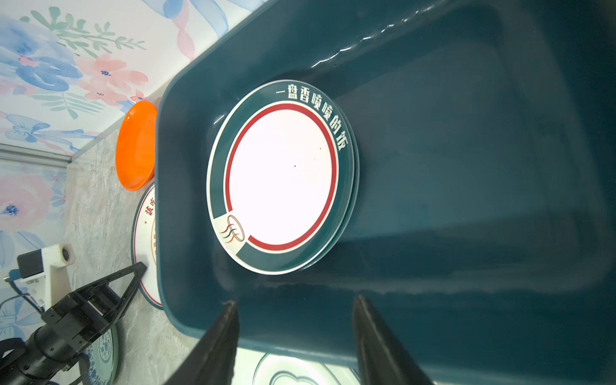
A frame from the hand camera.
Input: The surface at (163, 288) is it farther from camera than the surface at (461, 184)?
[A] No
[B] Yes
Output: B
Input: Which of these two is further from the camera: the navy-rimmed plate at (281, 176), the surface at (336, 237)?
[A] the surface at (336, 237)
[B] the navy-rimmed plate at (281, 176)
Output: B
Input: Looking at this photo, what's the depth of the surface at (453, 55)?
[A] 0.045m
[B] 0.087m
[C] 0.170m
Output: C
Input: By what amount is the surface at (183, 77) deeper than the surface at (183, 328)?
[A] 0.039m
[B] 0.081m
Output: A
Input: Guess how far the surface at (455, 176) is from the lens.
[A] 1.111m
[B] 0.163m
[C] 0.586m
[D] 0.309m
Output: B
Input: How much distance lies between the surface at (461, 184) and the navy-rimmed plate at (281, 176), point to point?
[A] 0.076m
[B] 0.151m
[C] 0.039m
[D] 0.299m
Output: B
